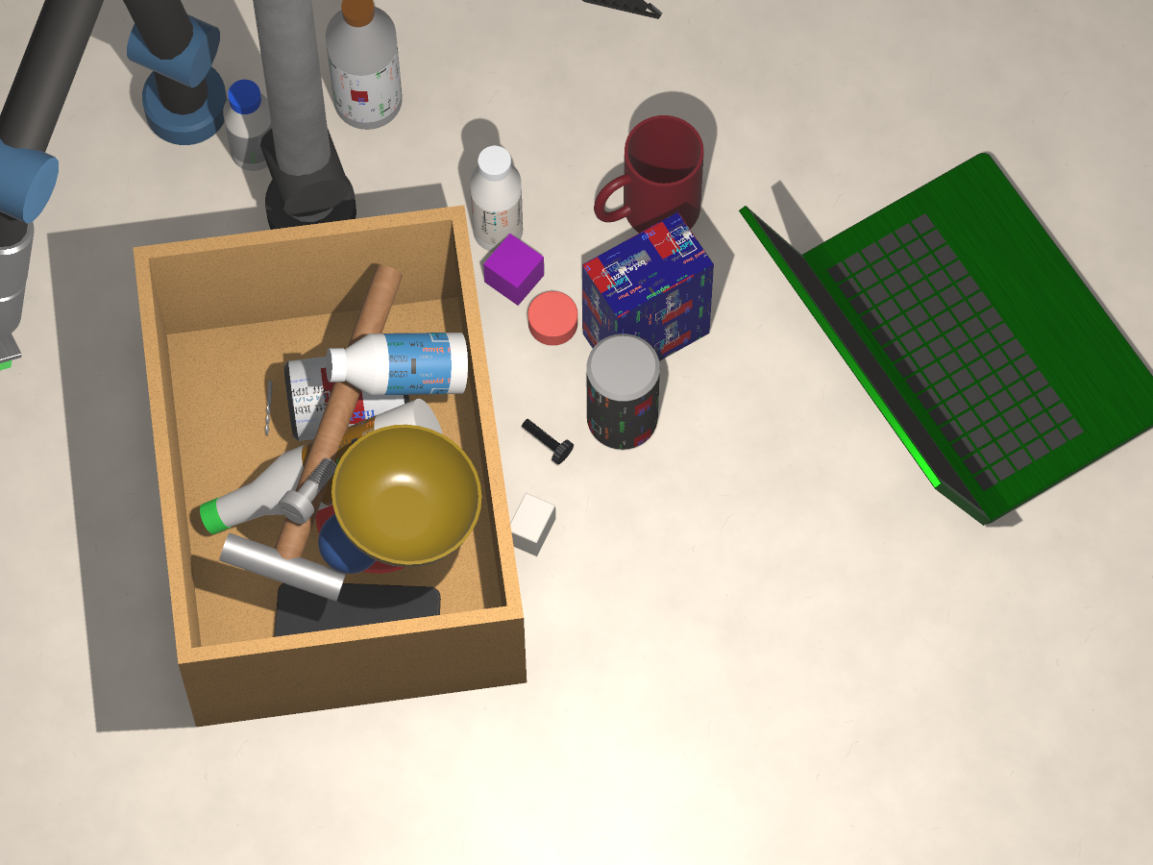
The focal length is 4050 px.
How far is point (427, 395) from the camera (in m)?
3.757
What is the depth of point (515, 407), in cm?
375.5
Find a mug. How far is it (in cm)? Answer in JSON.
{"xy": [657, 174], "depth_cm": 384.3}
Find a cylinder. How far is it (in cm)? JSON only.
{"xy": [552, 318], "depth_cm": 376.5}
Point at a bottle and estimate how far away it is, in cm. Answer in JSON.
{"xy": [246, 124], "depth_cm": 377.0}
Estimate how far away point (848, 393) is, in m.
3.759
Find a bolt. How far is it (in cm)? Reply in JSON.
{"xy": [550, 442], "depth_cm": 372.4}
